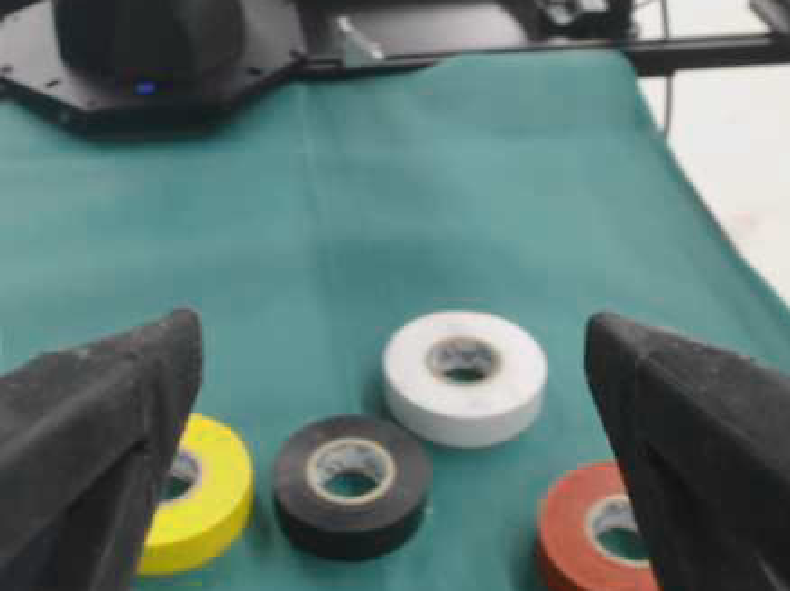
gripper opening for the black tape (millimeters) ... 64
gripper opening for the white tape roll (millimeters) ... 74
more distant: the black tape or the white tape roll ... white tape roll
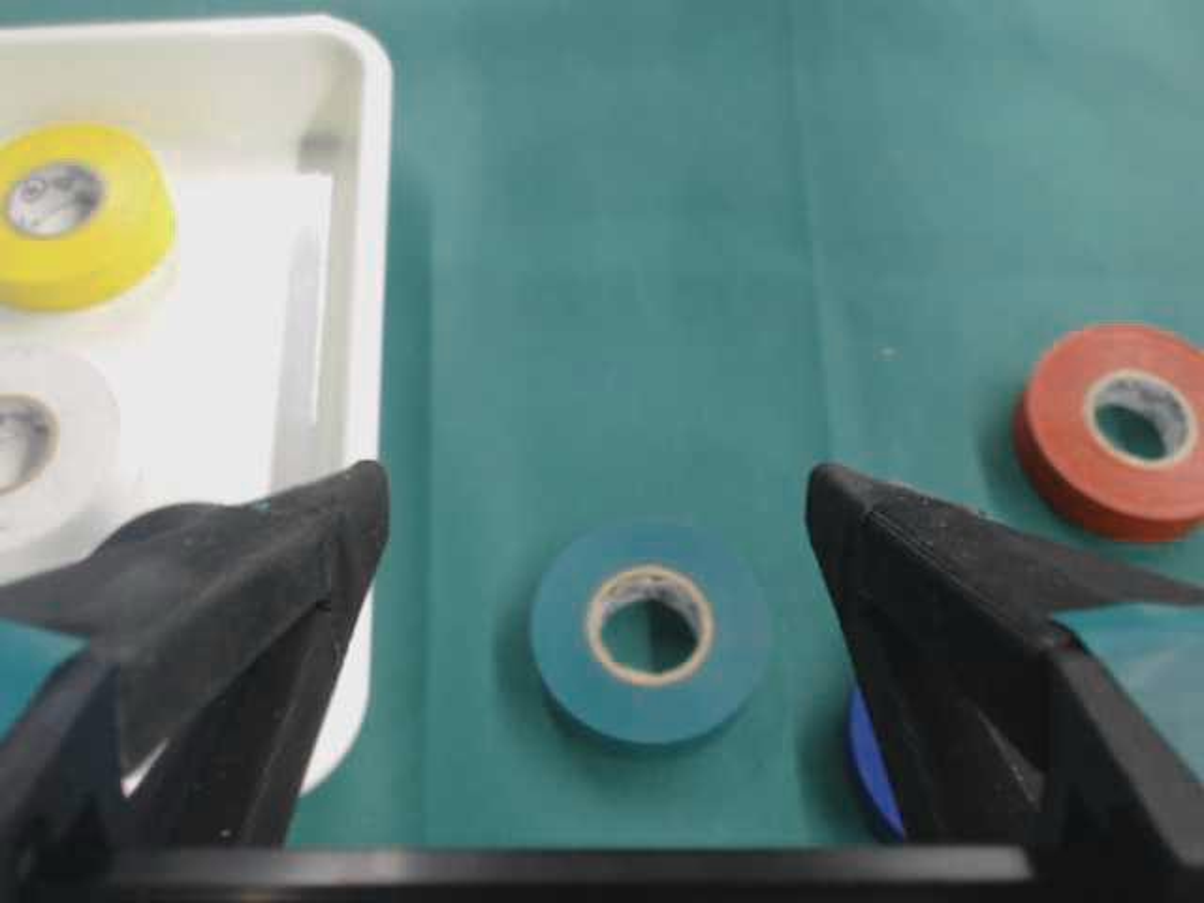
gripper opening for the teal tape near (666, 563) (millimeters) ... 70
